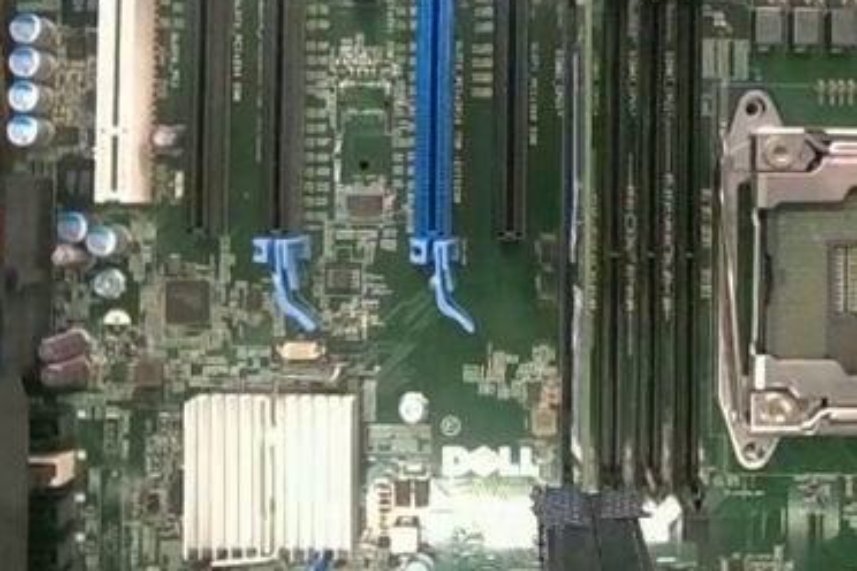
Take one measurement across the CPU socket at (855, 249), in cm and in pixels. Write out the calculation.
Physical size: about 8.4 cm
Opposite edges: (855, 130), (855, 434)
Apparent size = 434 - 130 = 304 px
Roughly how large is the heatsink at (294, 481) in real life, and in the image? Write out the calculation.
Physical size: about 4.5 cm
Opposite edges: (185, 481), (358, 481)
Apparent size = 358 - 185 = 173 px
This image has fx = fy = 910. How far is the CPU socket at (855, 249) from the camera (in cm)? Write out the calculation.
Depth = focal length * physical size / apparent size = 910 * 8.4 / 304 = 25.1 cm
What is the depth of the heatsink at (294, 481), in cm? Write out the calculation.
Depth = focal length * physical size / apparent size = 910 * 4.5 / 173 = 23.7 cm
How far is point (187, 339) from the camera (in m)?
0.249
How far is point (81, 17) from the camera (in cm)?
24.8
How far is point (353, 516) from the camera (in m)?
0.242
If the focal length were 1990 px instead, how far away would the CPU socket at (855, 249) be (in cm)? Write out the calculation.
Depth = focal length * physical size / apparent size = 1990 * 8.4 / 304 = 55.0 cm
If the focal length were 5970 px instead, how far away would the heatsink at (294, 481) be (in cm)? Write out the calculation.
Depth = focal length * physical size / apparent size = 5970 * 4.5 / 173 = 155.3 cm
